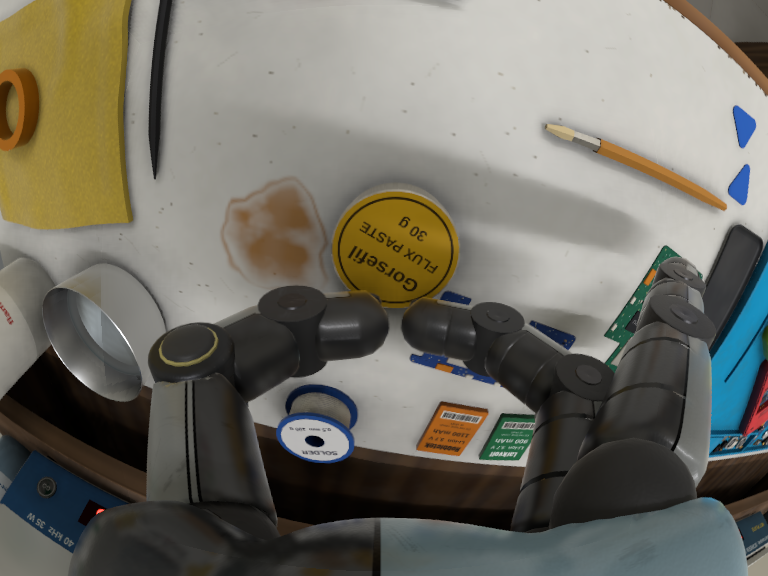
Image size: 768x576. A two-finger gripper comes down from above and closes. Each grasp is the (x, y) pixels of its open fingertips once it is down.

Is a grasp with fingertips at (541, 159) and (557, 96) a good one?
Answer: No

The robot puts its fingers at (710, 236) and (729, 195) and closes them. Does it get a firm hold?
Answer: No

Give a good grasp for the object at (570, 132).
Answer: [[643, 196], [660, 142]]

